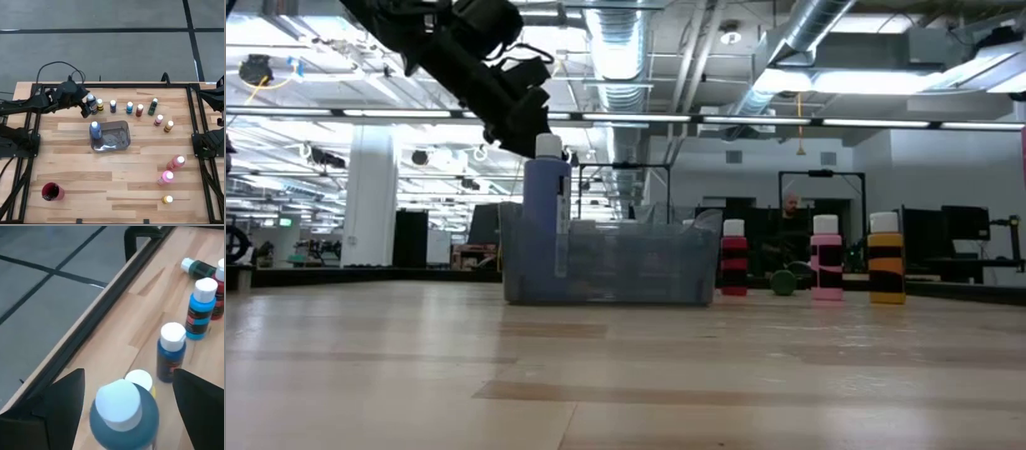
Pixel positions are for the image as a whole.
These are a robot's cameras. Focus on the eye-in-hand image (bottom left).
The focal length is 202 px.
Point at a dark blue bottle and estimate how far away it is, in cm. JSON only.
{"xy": [170, 352], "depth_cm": 23.1}
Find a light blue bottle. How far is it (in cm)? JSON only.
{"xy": [202, 309], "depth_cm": 27.2}
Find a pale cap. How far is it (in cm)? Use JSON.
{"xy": [123, 416], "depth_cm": 11.7}
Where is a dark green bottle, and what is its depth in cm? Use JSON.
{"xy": [198, 269], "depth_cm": 38.2}
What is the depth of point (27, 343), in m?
1.553
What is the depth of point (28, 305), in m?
1.819
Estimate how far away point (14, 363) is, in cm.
146.9
